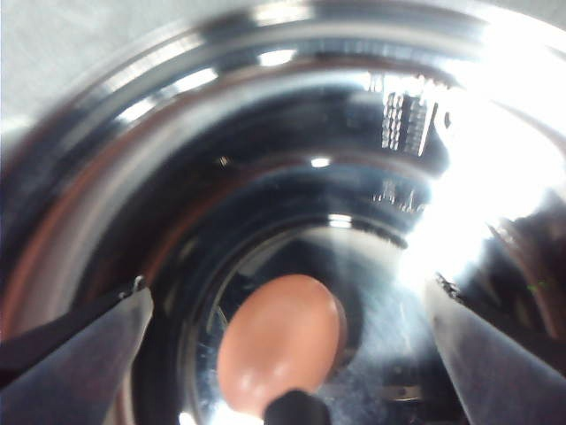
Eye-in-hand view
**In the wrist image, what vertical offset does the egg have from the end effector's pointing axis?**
Down: 2.3 centimeters.

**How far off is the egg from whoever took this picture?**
About 14.1 centimeters.

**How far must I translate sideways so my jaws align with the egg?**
Left: 0.3 centimeters.

